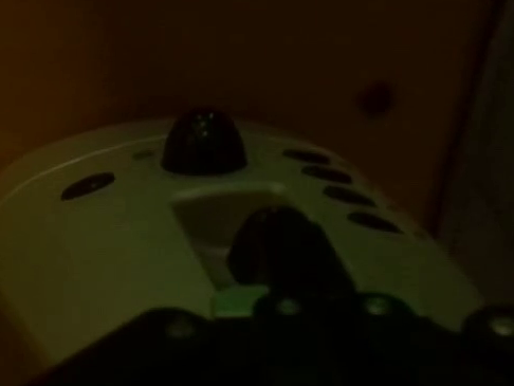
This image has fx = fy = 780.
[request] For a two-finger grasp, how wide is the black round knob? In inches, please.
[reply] 0.9
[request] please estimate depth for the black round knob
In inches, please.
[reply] 9.2
